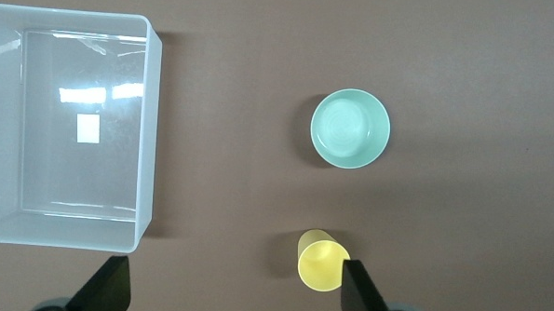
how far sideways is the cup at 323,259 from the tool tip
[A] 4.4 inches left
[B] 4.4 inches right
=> B
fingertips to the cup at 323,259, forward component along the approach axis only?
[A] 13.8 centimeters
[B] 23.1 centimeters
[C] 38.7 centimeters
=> C
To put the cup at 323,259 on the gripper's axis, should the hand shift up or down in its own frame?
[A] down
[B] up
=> A
